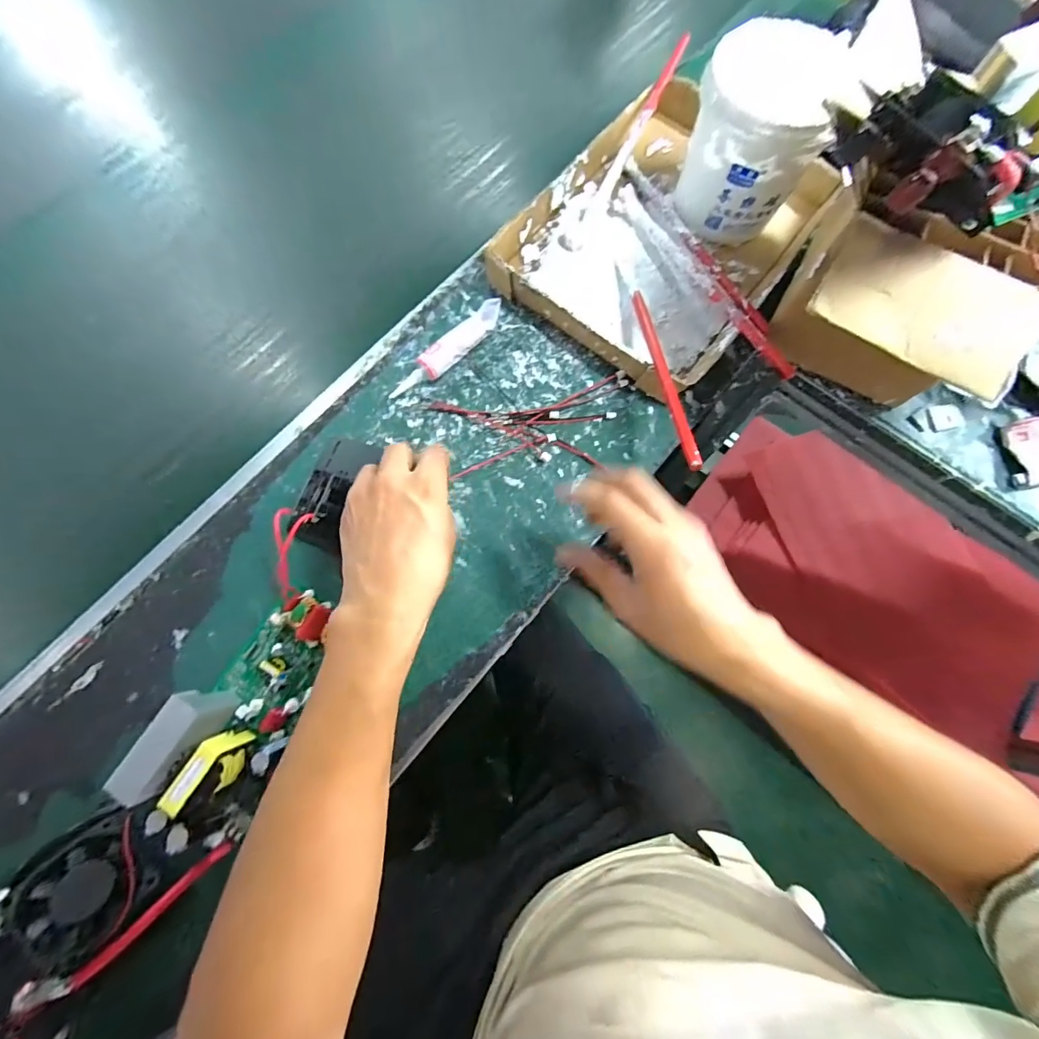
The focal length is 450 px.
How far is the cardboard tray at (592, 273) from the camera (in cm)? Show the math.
Endpoints: (697, 84), (535, 314)
Actual size ≈ 28.6 cm
Size in pixels = √((697 - 535)² + (314 - 84)²) = 281 px
Depth = focal length × actual size / size in pixels = 450 × 28.6 / 281 = 45.8 cm
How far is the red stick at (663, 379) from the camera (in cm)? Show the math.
Endpoints: (633, 291), (697, 471)
Actual size ≈ 16.1 cm
Size in pixels = √((697 - 633)² + (471 - 291)²) = 191 px
Depth = focal length × actual size / size in pixels = 450 × 16.1 / 191 = 37.9 cm
